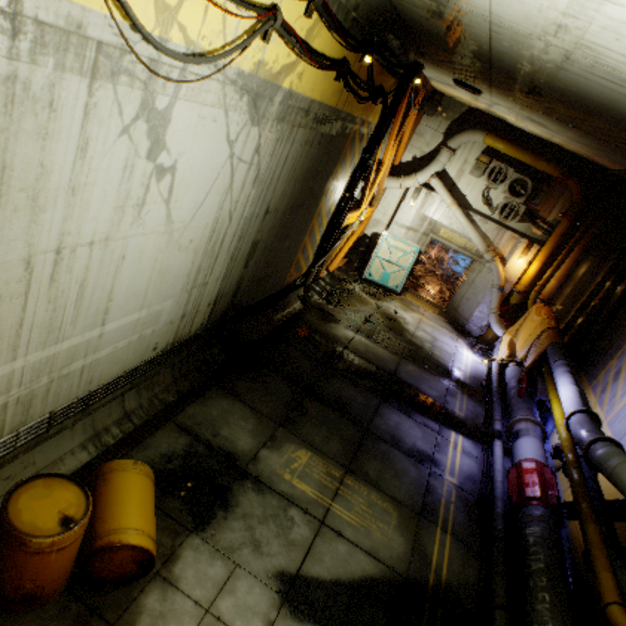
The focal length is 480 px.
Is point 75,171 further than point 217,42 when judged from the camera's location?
No

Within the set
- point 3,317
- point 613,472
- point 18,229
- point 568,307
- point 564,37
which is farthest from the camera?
point 568,307

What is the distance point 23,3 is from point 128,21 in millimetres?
977

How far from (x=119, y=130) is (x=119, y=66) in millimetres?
572

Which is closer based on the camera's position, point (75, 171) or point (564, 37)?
point (75, 171)

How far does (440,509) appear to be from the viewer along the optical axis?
8915 millimetres

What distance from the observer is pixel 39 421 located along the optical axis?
5.65 meters

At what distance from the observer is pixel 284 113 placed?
7401 millimetres

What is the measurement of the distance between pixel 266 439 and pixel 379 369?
5.12m

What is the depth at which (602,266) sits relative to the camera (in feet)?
56.0

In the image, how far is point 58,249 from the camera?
4530mm

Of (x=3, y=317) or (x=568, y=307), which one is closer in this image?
(x=3, y=317)

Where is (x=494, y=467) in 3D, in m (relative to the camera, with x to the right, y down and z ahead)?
(3.99, 3.41, 10.51)

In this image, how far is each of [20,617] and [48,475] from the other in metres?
1.42

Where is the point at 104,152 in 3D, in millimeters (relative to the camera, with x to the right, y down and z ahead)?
(-1949, -1499, 4436)

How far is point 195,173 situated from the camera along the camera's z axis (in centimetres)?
600

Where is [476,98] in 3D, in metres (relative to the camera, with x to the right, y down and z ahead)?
(4.88, -6.40, 14.50)

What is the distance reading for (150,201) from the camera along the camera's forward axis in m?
5.46

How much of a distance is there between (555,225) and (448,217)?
145 inches

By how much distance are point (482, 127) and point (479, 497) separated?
12626 mm

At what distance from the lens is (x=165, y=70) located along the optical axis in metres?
4.61

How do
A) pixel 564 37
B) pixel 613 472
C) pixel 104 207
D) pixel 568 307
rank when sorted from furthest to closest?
pixel 568 307 > pixel 613 472 > pixel 564 37 > pixel 104 207

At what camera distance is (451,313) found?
63.9 ft
